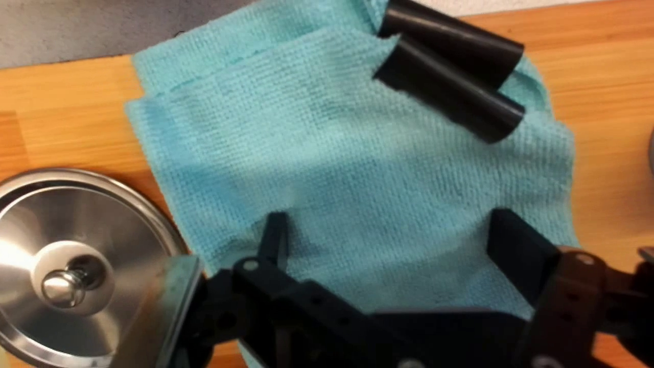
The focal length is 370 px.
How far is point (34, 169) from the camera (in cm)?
16.6
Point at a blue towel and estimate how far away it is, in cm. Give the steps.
Position in the image: (273, 131)
Endpoints: (144, 150), (573, 161)
Apparent size = sqrt((573 - 144)^2 + (161 - 150)^2) = 429 px
True size ≈ 17.5 cm
Depth = focal length * true size / apparent size = 370 * 17.5 / 429 = 15.1 cm
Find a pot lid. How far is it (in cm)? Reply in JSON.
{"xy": [89, 239], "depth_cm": 17.5}
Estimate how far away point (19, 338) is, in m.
0.177
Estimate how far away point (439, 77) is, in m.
0.141
